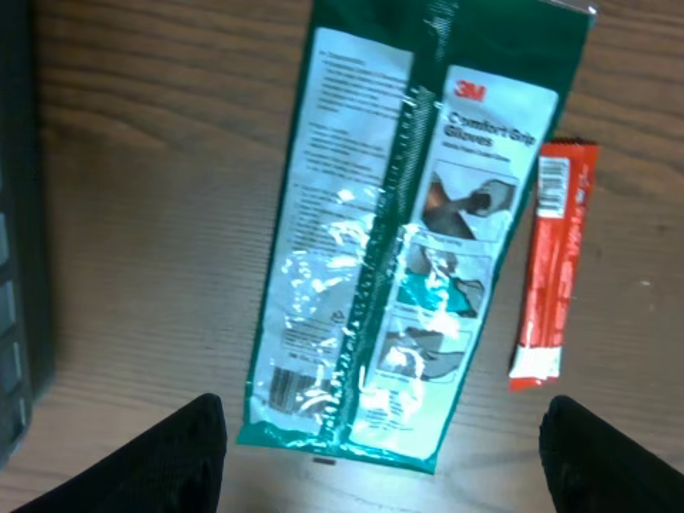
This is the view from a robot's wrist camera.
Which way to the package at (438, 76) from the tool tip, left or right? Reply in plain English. Right, as far as I can tell.
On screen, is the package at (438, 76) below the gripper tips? No.
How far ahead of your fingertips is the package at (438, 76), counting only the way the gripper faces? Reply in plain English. Close to 18.1 cm.
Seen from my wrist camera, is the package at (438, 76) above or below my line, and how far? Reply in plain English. Nudge it 5.1 cm up.
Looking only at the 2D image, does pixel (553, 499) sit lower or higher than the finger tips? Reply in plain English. In the 2D image, pixel (553, 499) appears lower than the finger tips.
